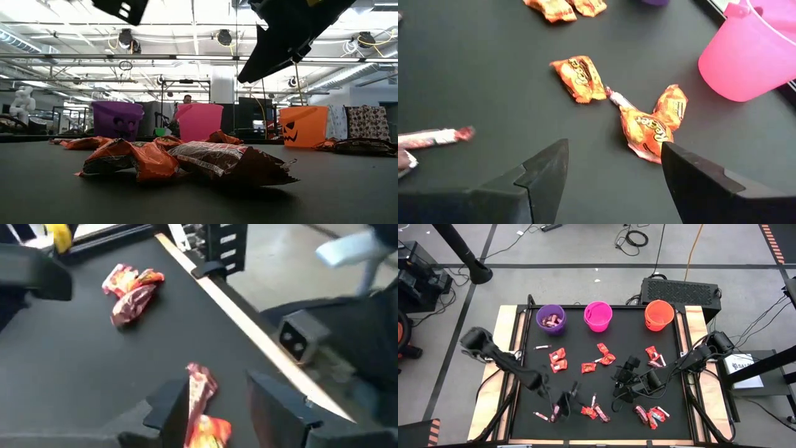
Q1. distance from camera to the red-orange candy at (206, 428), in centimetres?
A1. 22.2cm

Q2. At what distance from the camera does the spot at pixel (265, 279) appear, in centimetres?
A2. 169.8cm

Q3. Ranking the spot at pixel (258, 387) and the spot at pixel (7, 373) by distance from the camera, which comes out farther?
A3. the spot at pixel (7, 373)

